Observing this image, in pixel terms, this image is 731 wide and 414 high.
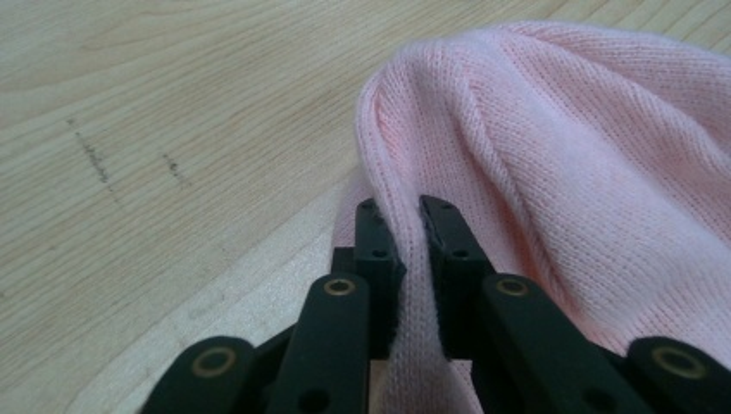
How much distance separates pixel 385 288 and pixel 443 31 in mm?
121

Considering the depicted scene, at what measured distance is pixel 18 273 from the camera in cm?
11.9

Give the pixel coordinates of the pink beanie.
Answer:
(559,156)

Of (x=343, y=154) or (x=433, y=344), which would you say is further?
(x=343, y=154)

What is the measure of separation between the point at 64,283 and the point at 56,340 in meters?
0.017

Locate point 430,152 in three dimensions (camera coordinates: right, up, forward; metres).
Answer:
(0.020, 0.017, 0.116)

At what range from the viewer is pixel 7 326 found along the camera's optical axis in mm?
115

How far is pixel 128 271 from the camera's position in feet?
0.398

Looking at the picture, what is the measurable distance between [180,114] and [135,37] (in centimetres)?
4.0

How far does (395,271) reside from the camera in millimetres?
81

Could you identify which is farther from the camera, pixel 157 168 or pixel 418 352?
pixel 157 168

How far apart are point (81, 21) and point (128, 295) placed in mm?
111

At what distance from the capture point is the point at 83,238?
0.123 metres

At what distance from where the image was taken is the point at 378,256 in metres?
0.083

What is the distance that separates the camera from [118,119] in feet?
0.446

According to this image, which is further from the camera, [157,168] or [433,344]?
[157,168]

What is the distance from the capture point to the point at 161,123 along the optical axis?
0.137m

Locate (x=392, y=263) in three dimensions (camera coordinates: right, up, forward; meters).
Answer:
(0.005, -0.012, 0.079)
